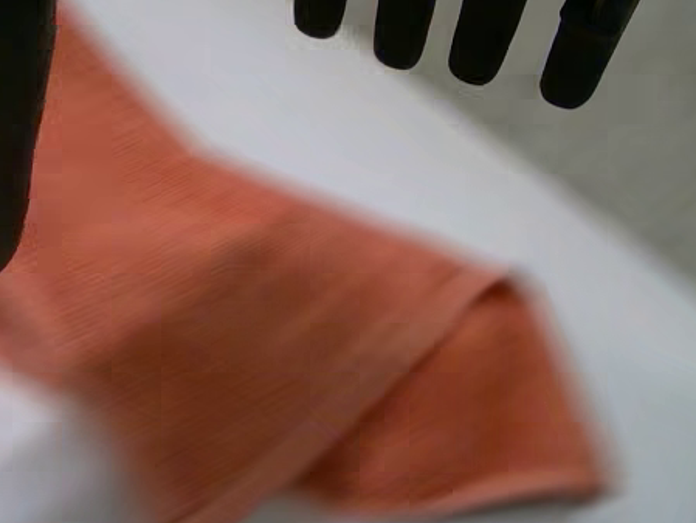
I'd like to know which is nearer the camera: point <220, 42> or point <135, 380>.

Closer: point <135, 380>

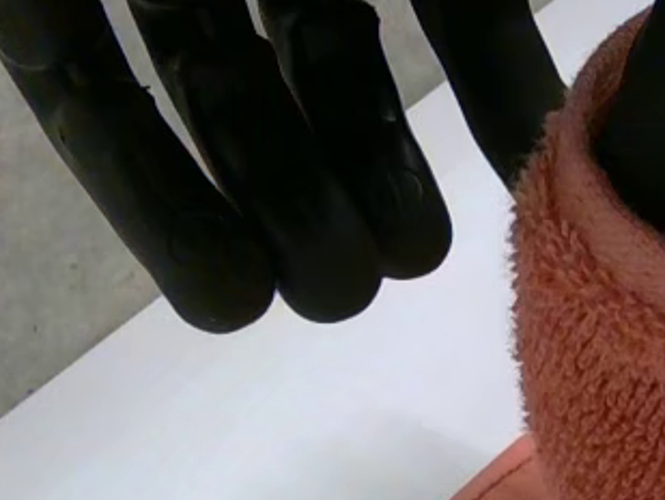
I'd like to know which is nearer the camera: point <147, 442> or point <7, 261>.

Closer: point <147, 442>

